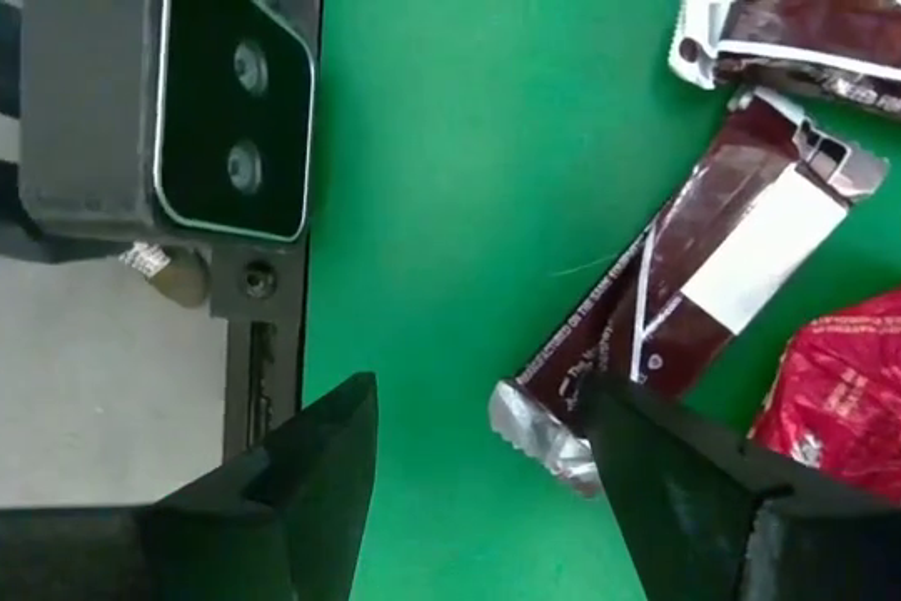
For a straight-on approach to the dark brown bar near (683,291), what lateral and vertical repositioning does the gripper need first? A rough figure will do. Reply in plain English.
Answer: The offset is 35 millimetres right and 22 millimetres up.
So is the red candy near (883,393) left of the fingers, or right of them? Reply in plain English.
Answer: Looks like right.
